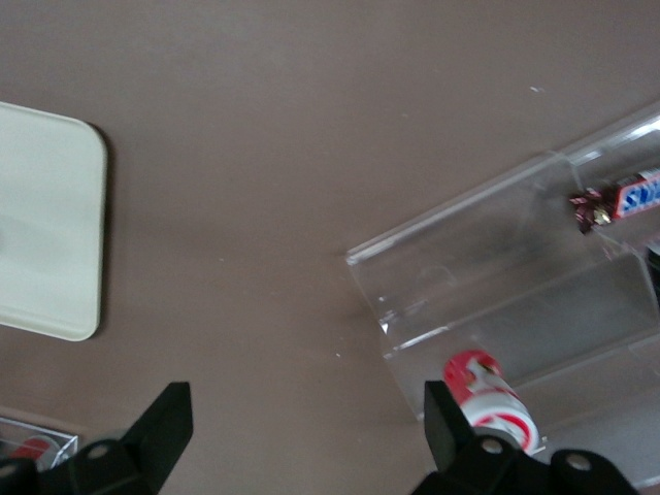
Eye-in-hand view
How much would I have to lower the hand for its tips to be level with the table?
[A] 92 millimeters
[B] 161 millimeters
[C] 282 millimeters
[C]
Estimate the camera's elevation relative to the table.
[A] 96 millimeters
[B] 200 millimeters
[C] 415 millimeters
[C]
